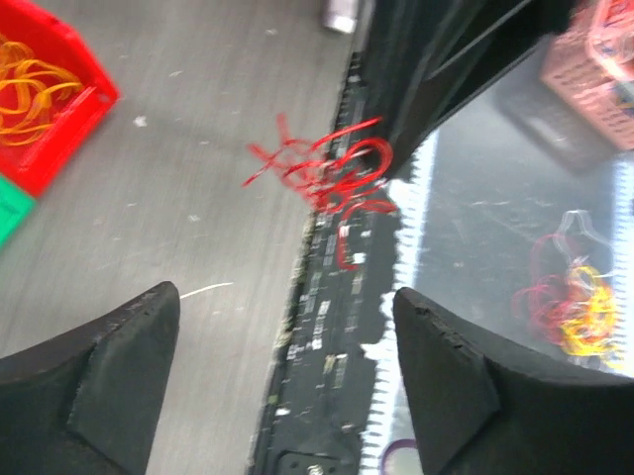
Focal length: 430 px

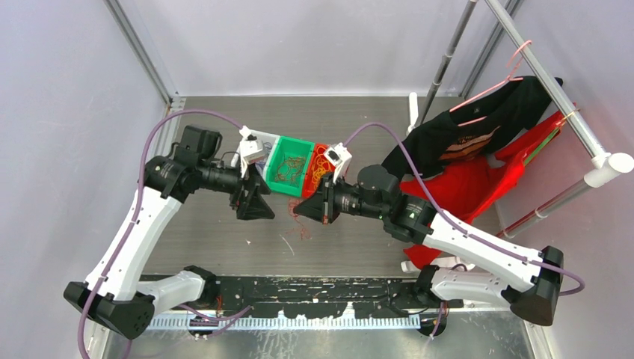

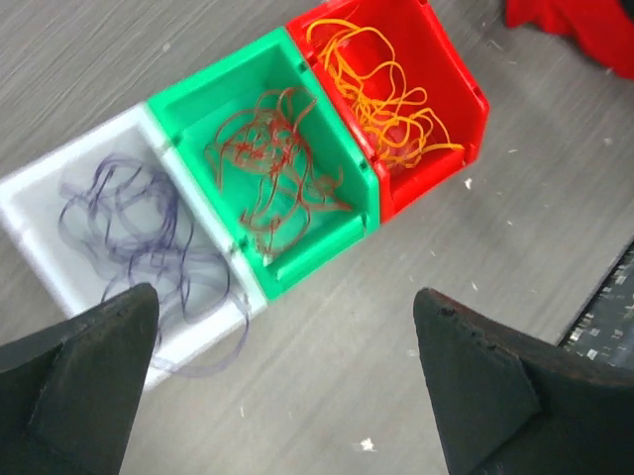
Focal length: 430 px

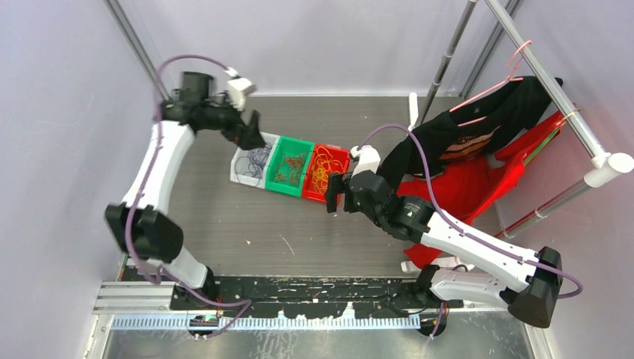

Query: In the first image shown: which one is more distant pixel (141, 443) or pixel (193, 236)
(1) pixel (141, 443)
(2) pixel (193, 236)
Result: 2
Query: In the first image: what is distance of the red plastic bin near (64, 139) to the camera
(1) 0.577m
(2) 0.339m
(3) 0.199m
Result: 2
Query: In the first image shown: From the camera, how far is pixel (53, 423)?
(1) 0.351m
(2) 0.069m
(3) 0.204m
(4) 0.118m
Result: 2
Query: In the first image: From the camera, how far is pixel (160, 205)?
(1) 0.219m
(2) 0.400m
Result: 2
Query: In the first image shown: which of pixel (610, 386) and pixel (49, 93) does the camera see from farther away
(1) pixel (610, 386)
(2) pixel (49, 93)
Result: 2
